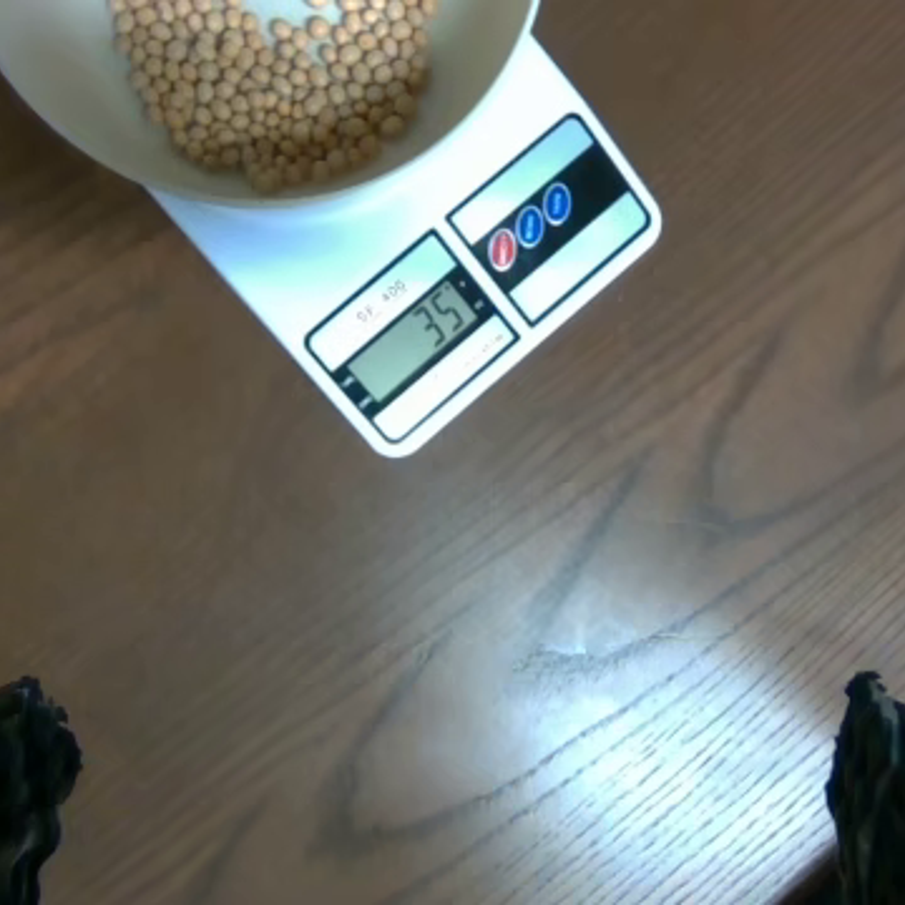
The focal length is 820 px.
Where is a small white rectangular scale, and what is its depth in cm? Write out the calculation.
Location: (411, 285)
Opposite edges: (275, 333), (566, 81)
Size in the image = √((566 − 275)² + (333 − 81)²) = 385 px
Real size ≈ 15.0 cm
Distance from the camera = focal length × real size ÷ size in the image = 820 × 15.0 ÷ 385 = 31.9 cm
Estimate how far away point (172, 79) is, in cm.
28.0
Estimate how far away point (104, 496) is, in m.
0.325
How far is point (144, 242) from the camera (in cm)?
32.3
